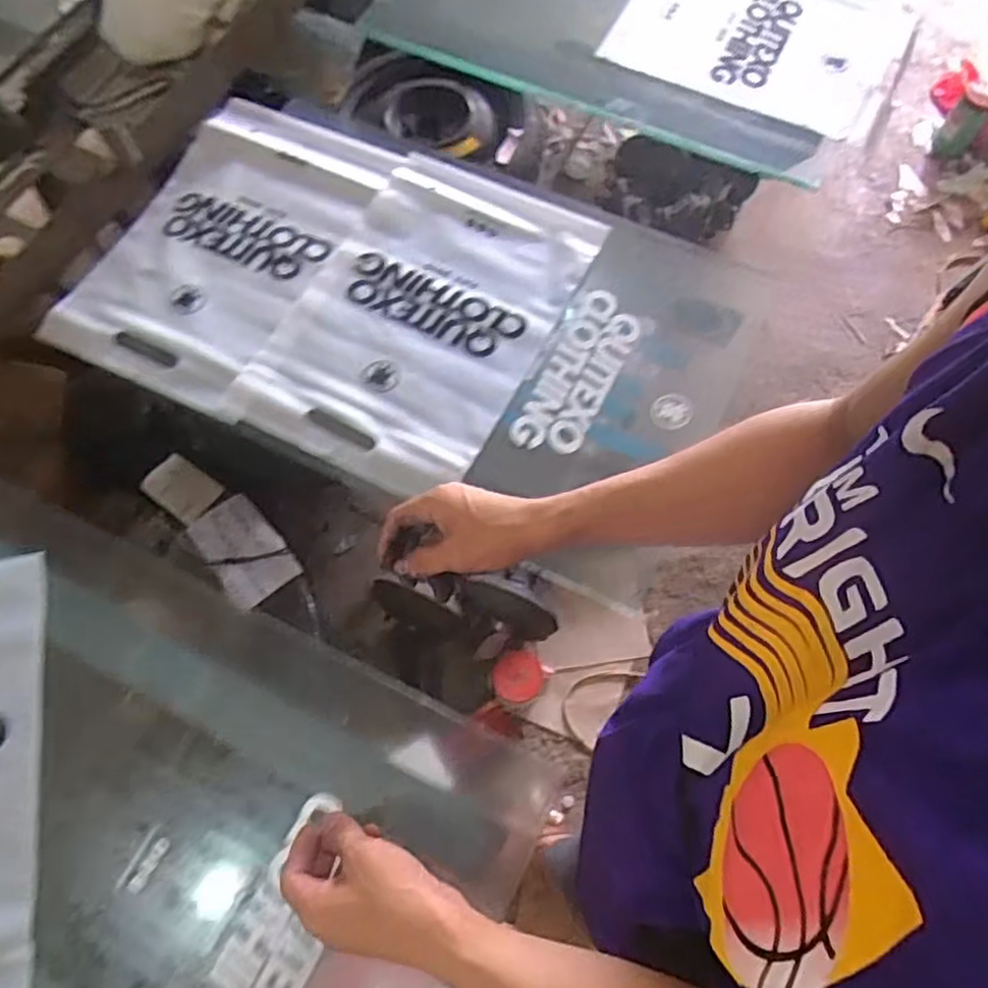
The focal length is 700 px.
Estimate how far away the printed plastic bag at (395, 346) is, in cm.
72.3
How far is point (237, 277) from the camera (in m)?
0.746
